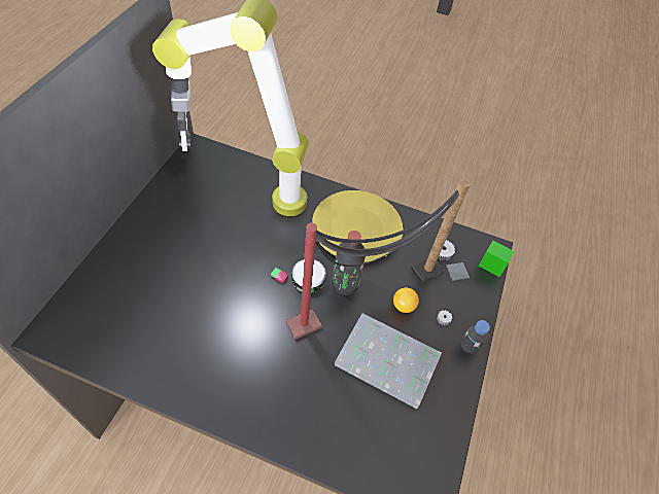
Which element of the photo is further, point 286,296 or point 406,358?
point 286,296

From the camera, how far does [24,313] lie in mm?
1142

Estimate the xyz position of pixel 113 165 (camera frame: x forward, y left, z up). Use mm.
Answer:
(1266, 534, 203)

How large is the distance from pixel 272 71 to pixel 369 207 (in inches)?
19.95

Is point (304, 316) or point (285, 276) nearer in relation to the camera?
point (304, 316)

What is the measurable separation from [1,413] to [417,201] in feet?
6.105

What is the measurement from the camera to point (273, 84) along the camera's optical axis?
3.614 ft

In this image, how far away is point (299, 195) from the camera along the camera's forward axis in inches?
54.89

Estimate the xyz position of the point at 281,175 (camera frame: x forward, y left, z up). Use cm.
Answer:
(132.2, 12.4, 18.5)

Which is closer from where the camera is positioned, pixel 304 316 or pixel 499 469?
pixel 304 316

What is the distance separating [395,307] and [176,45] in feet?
2.522

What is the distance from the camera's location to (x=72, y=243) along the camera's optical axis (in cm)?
121.9

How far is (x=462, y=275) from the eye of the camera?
4.392 feet

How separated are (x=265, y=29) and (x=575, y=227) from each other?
6.403 ft

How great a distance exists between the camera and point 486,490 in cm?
170.6

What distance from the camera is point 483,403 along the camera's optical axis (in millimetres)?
1880

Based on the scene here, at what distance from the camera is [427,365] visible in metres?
1.161
